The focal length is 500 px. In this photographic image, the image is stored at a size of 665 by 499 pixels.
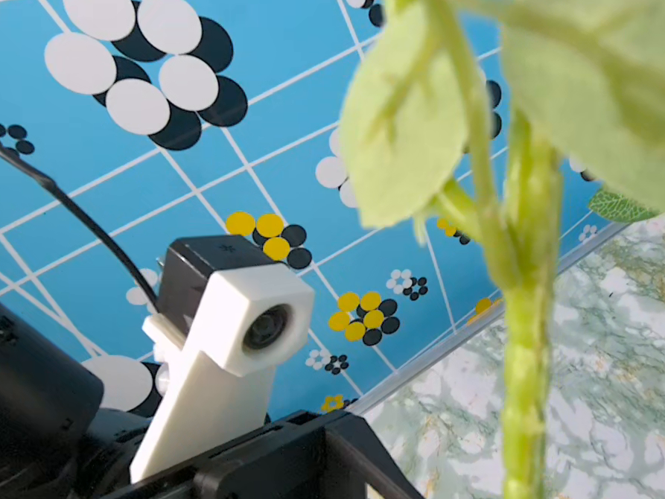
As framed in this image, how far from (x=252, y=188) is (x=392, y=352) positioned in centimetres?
29.8

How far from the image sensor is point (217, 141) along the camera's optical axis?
1.933 feet

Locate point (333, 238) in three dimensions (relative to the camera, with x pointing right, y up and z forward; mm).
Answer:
(10, 13, 659)

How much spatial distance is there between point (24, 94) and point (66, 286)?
17.7cm

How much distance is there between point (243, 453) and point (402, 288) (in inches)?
20.18

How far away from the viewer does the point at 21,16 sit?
0.523 metres

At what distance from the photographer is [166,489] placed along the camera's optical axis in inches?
8.19

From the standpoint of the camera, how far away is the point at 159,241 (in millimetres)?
622

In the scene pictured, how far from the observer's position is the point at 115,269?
0.627 metres

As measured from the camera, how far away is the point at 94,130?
568mm

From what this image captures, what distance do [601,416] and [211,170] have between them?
0.488 meters

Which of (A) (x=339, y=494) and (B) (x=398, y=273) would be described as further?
(B) (x=398, y=273)

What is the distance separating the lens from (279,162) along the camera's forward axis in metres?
0.609

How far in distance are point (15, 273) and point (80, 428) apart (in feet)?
1.312

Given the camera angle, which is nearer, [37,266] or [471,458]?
[471,458]

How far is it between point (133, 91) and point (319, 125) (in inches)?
6.65

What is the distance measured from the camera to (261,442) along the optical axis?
0.223 m

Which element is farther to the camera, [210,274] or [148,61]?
[148,61]

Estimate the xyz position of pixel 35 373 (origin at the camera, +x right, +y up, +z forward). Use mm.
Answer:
(-111, -47, 249)

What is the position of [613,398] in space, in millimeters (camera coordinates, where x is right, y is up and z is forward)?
(309, -156, 489)

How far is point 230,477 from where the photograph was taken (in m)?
0.204

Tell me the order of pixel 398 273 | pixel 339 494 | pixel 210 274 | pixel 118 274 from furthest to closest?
pixel 398 273 → pixel 118 274 → pixel 339 494 → pixel 210 274

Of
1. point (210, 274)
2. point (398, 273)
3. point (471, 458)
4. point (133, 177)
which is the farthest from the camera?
point (398, 273)
